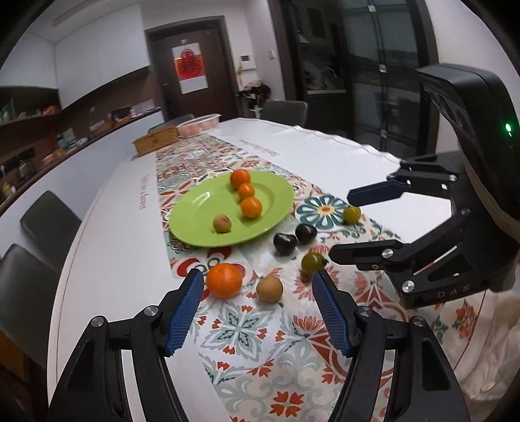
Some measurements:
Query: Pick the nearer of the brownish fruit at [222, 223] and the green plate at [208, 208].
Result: The brownish fruit.
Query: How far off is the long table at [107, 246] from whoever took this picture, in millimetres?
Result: 331 mm.
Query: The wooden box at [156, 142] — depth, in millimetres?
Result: 941 mm.
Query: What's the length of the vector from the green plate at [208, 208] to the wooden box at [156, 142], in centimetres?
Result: 85.6 cm.
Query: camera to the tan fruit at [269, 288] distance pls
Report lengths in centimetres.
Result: 19.1 cm.
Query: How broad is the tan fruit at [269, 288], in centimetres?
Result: 2.8 cm.
